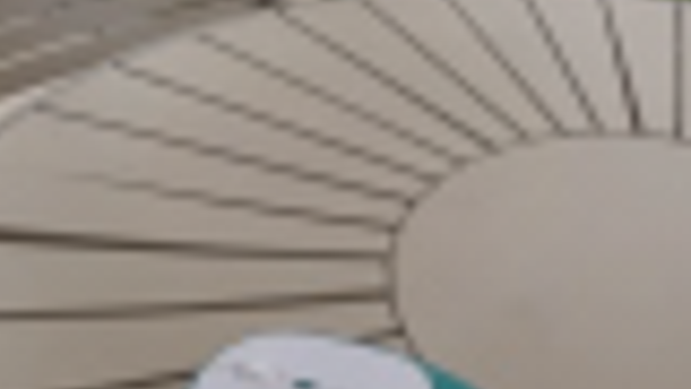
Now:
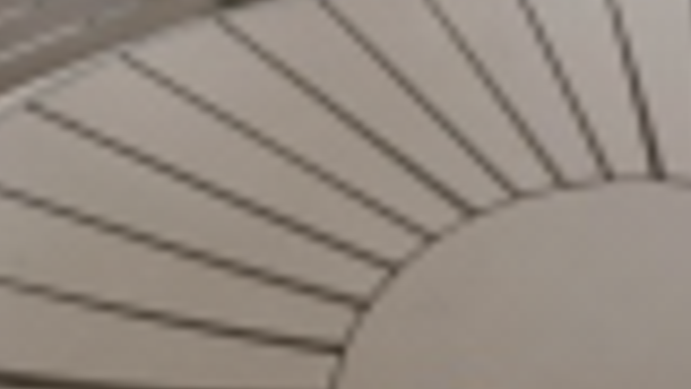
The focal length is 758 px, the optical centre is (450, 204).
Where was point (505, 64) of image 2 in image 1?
[516, 51]
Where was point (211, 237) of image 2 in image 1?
[283, 157]
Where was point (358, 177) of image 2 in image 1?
[399, 121]
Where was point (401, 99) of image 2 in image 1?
[432, 71]
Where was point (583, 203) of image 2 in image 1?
[575, 149]
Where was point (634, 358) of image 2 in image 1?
[614, 243]
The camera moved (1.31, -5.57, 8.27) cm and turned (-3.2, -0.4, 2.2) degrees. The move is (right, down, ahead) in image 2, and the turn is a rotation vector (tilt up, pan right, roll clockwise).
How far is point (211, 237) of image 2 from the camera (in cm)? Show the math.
Match in image 1: (283, 157)
Lens distortion: too large to triangulate
Depth ≈ 29.7 cm
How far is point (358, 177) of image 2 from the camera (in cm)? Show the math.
Match in image 1: (399, 121)
Lens distortion: small
Corrected for the turn = (399, 121) rotated by (3.2, 0.4, -2.2) degrees = (400, 80)
Parallax in y = 80 − 177 = -97 px
Pixels from centre = 80 − 204 = -124 px
Depth = (focal length × move down − pixels from centre × move ahead) ÷ parallax = (758 × (-5.57) − (-124) × 8.27) ÷ (-97) = (-4222.06 − (-1025.48)) ÷ (-97) = -3196.58 ÷ (-97) = 33.0 cm
